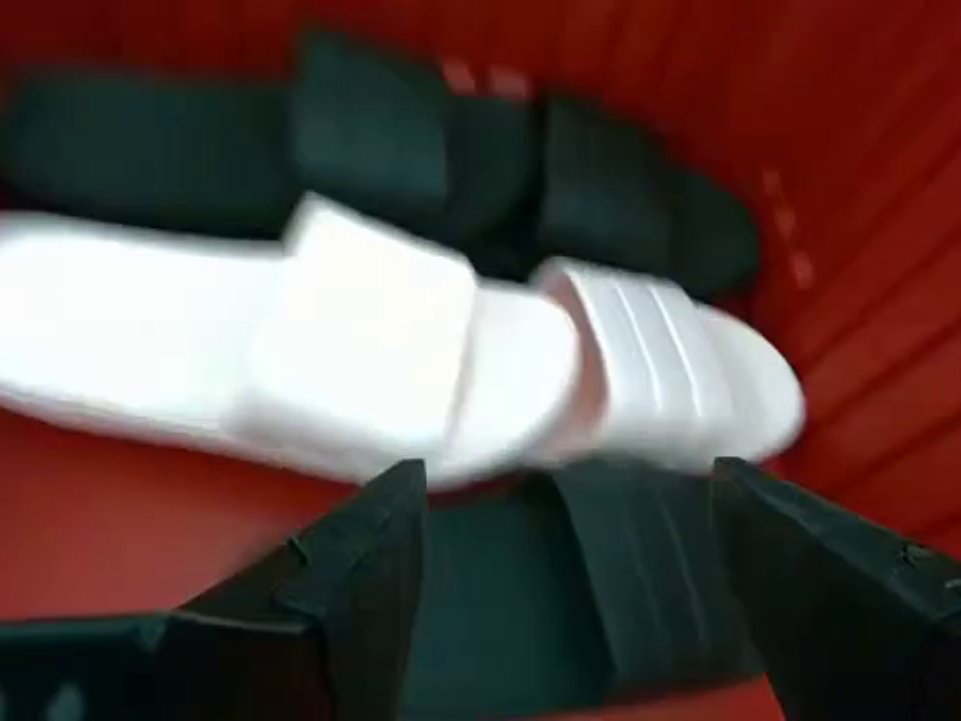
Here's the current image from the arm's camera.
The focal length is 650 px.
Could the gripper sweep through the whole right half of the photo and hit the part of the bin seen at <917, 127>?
yes

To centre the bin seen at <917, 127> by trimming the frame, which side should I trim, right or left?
left

